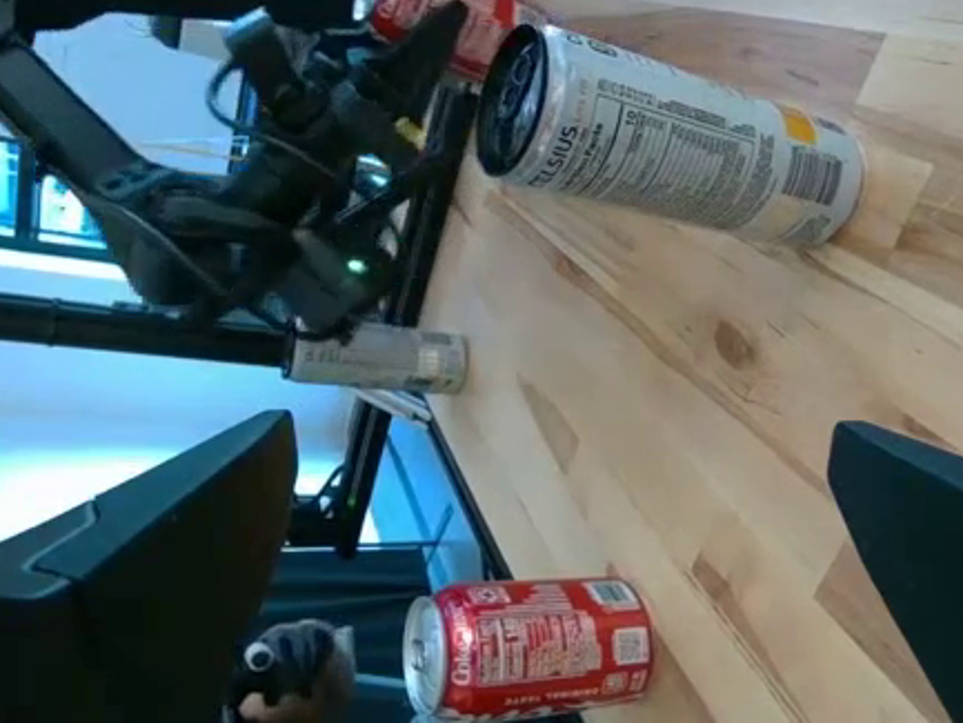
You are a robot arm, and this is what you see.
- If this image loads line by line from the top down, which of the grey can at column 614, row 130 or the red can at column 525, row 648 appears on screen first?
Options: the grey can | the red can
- the grey can
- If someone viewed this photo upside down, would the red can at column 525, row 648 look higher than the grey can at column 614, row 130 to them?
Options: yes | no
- yes
